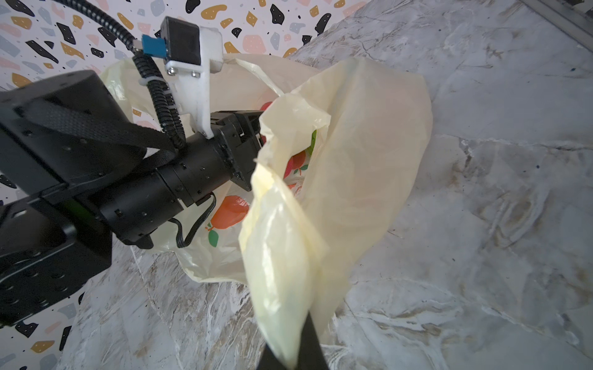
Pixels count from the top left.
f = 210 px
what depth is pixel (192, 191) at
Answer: approx. 18.6 cm
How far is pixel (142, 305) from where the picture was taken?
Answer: approx. 45.4 cm
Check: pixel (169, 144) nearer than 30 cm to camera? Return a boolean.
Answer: true
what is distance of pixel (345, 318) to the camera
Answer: approx. 25.1 cm
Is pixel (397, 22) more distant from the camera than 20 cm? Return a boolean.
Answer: true
